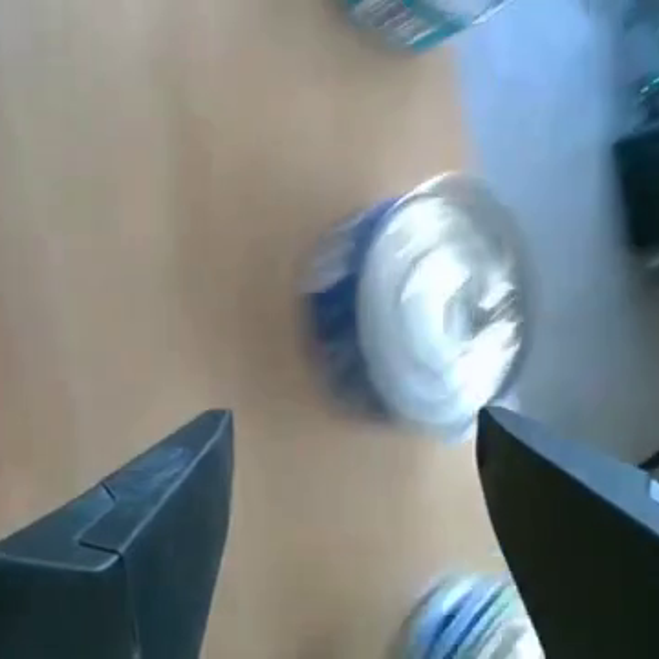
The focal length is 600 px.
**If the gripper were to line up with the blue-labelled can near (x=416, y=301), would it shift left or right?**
right

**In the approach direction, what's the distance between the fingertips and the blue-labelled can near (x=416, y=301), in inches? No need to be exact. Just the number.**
3

